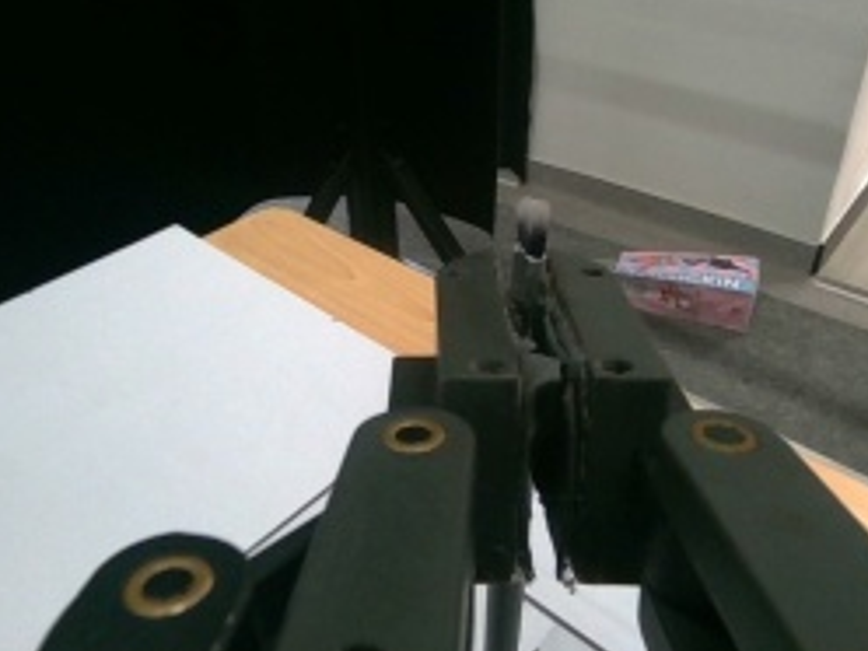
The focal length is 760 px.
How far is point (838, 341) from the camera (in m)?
1.438
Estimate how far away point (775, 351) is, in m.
1.418
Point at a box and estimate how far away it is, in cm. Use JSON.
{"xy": [680, 285], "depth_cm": 146.4}
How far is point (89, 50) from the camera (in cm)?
116.1
